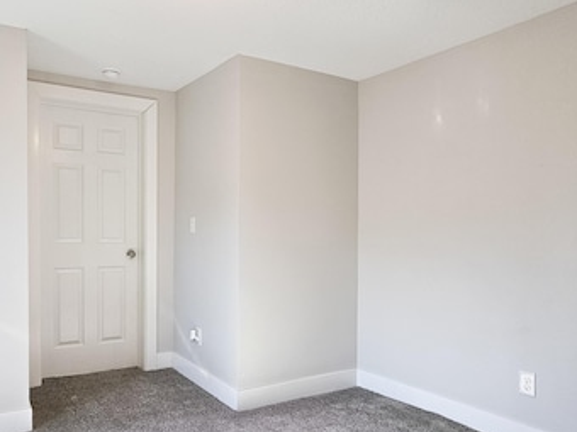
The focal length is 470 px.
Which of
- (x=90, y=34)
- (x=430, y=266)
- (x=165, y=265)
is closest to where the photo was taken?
(x=90, y=34)

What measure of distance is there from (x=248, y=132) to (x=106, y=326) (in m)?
1.99

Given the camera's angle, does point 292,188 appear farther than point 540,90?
Yes

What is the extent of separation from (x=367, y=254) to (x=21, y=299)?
2403 millimetres

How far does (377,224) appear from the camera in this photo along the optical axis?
3567mm

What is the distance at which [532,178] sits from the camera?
275 centimetres

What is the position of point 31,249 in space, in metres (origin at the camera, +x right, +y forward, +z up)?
(-1.91, 3.22, -0.25)

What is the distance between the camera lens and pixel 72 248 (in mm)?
3520

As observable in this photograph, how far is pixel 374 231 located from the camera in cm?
359

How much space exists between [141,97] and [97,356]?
215 centimetres

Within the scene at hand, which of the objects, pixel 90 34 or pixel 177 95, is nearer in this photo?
pixel 90 34

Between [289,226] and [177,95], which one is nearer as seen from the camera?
[289,226]

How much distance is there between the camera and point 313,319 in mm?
3386

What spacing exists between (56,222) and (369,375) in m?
2.65

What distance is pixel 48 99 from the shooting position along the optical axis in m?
3.37

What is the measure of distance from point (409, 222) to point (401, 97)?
867mm

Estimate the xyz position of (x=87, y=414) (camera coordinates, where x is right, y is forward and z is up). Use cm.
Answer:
(-127, 272, -126)

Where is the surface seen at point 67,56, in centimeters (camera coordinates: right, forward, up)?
(-149, 303, 106)

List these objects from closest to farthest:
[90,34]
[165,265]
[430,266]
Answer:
[90,34] < [430,266] < [165,265]

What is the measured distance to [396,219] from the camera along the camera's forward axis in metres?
3.44

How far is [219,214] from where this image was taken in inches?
128

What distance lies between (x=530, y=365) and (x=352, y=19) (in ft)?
6.84

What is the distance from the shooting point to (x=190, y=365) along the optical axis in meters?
3.50
